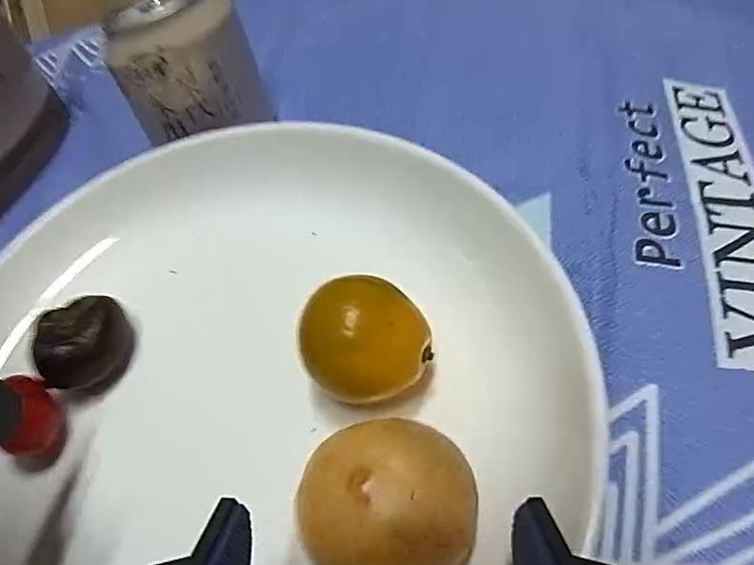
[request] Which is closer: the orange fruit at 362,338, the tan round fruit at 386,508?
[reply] the tan round fruit
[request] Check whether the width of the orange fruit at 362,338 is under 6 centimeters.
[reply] yes
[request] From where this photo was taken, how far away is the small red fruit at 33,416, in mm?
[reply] 178 millimeters
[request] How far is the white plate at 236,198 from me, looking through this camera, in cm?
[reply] 22.9 centimeters
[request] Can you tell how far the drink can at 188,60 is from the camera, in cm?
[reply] 21.3 centimeters
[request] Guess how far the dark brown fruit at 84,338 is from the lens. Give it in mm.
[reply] 190 millimeters
